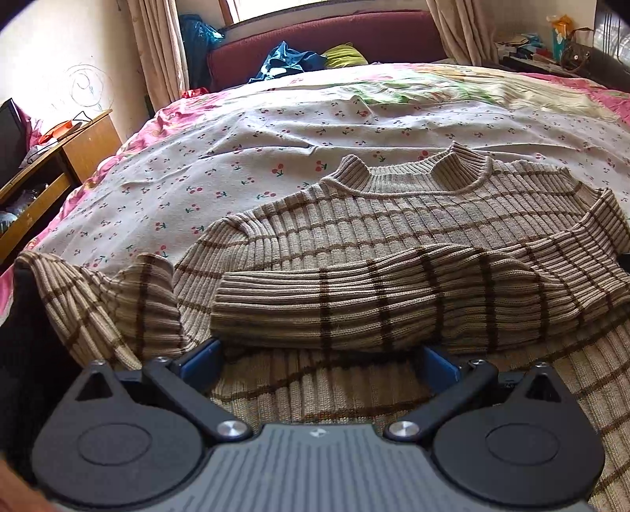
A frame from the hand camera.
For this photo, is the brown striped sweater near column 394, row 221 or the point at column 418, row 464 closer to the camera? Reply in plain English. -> Between the brown striped sweater near column 394, row 221 and the point at column 418, row 464, the lens is nearest to the point at column 418, row 464.
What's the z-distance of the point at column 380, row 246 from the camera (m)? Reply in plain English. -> The point at column 380, row 246 sits 0.193 meters from the camera.
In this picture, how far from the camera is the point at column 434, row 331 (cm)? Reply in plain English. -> From the viewpoint of this photo, the point at column 434, row 331 is 14.0 centimeters away.
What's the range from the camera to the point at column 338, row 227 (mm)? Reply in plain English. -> From the viewpoint of this photo, the point at column 338, row 227 is 217 millimeters away.
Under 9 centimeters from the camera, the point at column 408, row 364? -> No.
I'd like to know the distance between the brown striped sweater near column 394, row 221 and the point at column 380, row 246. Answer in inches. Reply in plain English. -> The vector from the brown striped sweater near column 394, row 221 to the point at column 380, row 246 has a length of 1.2 inches.
